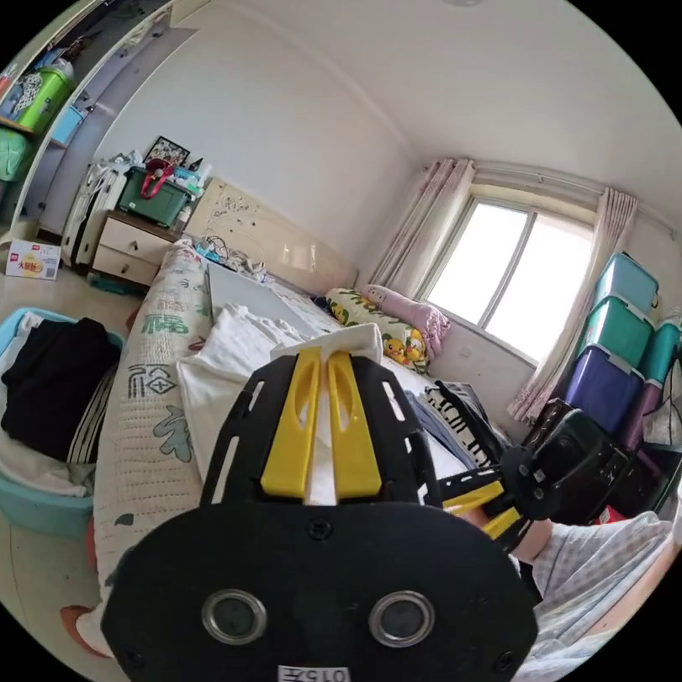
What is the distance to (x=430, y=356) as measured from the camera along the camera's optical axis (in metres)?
3.087

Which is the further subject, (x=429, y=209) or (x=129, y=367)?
(x=429, y=209)

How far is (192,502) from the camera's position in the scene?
20.4cm

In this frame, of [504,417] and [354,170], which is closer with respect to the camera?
[504,417]

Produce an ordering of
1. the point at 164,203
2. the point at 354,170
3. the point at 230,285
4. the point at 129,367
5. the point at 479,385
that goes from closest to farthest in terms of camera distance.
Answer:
the point at 129,367 < the point at 230,285 < the point at 164,203 < the point at 479,385 < the point at 354,170

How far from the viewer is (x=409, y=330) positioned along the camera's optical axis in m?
2.605

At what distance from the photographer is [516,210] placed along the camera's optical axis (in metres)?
3.005

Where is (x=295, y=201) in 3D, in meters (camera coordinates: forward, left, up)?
(3.292, 0.683, 2.193)

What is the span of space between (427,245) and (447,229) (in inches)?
20.09

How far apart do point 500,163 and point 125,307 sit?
5.846 metres

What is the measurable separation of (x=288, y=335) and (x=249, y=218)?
109.70 inches

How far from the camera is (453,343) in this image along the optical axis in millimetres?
3092

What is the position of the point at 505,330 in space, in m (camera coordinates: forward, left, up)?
(2.839, -2.286, 0.141)

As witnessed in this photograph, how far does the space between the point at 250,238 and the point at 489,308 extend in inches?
142.09

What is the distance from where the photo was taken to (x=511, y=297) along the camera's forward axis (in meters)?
2.879

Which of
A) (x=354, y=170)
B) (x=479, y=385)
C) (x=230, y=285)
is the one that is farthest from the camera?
(x=354, y=170)

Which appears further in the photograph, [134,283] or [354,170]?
[354,170]

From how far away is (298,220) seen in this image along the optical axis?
11.387 feet

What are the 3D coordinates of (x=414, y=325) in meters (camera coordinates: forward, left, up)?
(2.756, -0.877, 0.190)

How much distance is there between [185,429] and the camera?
0.299 metres

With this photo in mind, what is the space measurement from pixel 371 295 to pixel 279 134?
2837 millimetres

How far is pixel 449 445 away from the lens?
35.37 inches

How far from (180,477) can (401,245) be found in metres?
4.220
